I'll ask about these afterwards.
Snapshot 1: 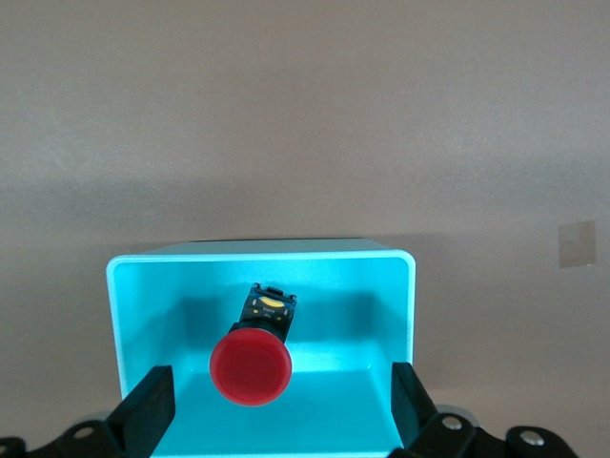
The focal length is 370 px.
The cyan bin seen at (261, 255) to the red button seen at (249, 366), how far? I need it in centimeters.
5.1 centimetres
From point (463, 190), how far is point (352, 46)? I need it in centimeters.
11.2 centimetres
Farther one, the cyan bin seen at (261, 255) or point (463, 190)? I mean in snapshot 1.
Point (463, 190)
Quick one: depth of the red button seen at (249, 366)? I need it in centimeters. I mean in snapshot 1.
17.0 centimetres
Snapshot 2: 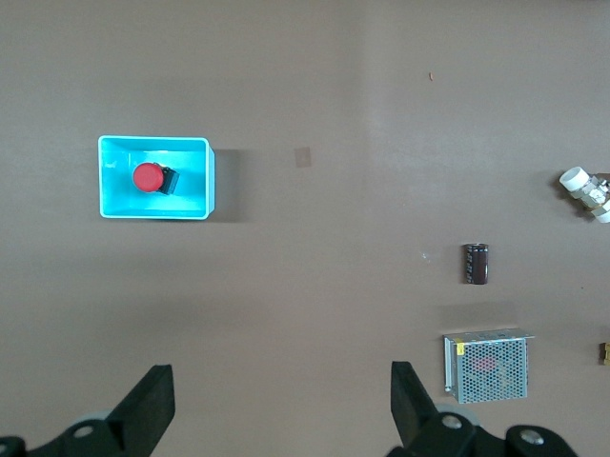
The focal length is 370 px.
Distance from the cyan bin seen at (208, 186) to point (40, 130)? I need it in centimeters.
28.3 centimetres
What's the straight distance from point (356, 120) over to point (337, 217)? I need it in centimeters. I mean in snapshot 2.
15.0 centimetres
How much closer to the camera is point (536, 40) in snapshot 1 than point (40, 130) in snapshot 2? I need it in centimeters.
32.7 centimetres
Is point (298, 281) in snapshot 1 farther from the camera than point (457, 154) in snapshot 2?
No
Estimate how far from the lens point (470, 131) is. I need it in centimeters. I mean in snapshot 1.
22.7 centimetres
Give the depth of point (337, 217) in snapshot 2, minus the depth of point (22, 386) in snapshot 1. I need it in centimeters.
31.7 centimetres
